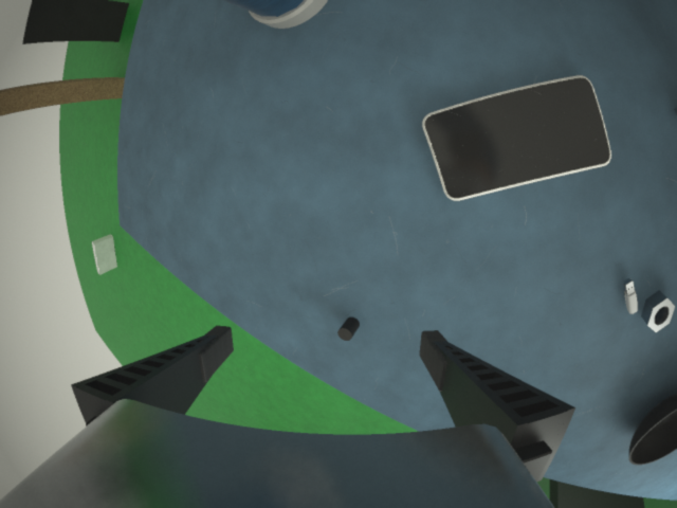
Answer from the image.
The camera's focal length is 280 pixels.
Question: In the picture from the camera on the wrist, what's the up/down difference between the plug at (630, 296) and the gripper's direction line in cm? Return JSON. Positive means down.
Answer: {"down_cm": -1.1}

Question: Would the hand remain short of the phone at (517, 137) following a 2 centimeters forward move along its axis? Return JSON.
Answer: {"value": true}

Question: Shift needed to aim at the phone at (517, 137), excluding any forward motion in cm? Return JSON. Count left and down as positive.
Answer: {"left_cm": -13.7, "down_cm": -13.1}

Question: Robot, how far forward along the tool axis is the cap at (348, 328) from your fingertips in cm? Return JSON.
Answer: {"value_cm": 12.6}

Question: What's the planar correction from the current tool axis to the nut at (652, 310) in cm? Return JSON. Positive means left and down.
Answer: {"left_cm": -29.0, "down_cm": 0.1}

Question: Calculate the end-effector-frame translation, excluding approach, that aligns the gripper with the point at (174, 187). [cm] Return JSON. Count left and down as positive.
Answer: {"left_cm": 23.0, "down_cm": -12.2}

Question: In the end effector's frame, what displacement reaches the point at (472, 76) in cm? Return JSON. Positive means left and down and forward.
Answer: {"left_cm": -10.8, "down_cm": -18.0, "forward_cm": 4.1}

